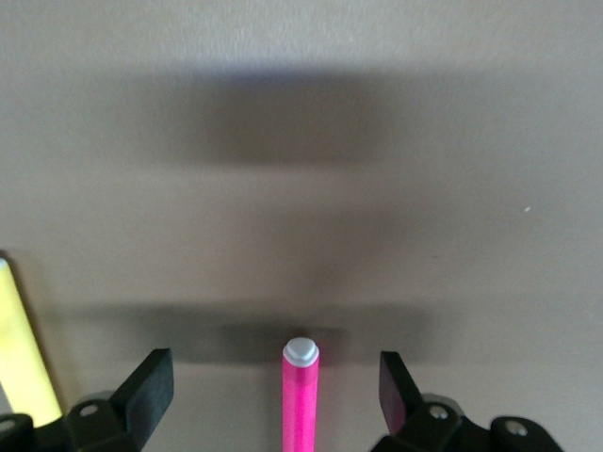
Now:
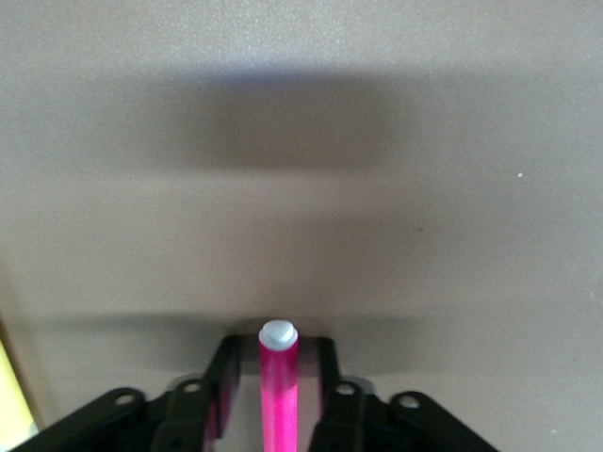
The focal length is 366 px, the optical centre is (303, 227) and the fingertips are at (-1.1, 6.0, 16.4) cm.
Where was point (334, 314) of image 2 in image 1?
[345, 306]
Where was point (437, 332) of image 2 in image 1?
[449, 323]
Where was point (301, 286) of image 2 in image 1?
[312, 281]
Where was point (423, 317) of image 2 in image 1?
[435, 309]
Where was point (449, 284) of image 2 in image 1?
[460, 279]
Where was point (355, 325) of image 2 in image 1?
[366, 316]
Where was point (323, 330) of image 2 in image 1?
[334, 321]
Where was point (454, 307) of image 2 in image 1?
[465, 300]
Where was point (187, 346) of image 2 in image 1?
[198, 333]
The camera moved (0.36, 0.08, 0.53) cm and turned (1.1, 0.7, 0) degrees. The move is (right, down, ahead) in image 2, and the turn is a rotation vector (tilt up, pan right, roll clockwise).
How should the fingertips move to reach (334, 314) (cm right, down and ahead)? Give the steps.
Match in image 1: (345, 306)
Lens distortion: small
Without the rotation = (345, 306) rotated by (-1.1, -0.7, 0) degrees = (341, 313)
Disparity in x = 341 - 334 = 7 px, too small to triangulate
Depth ≈ 15.0 cm
Right of the camera = (x - centre x) · depth / focal length = (334 - 303) · 15.0 / 366 = 1.3 cm
Down from the camera = (y - centre y) · depth / focal length = (314 - 227) · 15.0 / 366 = 3.6 cm
From the fingertips = (right, down, depth) - fingertips = (1.3, 3.6, 15.0) - (-1.1, 6.0, 16.4) = (2.4, -2.4, -1.4) cm
Would the fingertips close on that exact spot? no
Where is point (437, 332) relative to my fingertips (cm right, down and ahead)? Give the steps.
Match in image 1: (449, 323)
Lens distortion: small
Without the rotation = (449, 323) rotated by (-1.1, -0.7, 0) degrees = (445, 330)
Disparity in x = 445 - 437 = 8 px, too small to triangulate
Depth ≈ 15.3 cm
Right of the camera = (x - centre x) · depth / focal length = (437 - 303) · 15.3 / 366 = 5.6 cm
Down from the camera = (y - centre y) · depth / focal length = (332 - 227) · 15.3 / 366 = 4.4 cm
From the fingertips = (right, down, depth) - fingertips = (5.6, 4.4, 15.3) - (-1.1, 6.0, 16.4) = (6.7, -1.6, -1.1) cm
Would the fingertips close on that exact spot? no
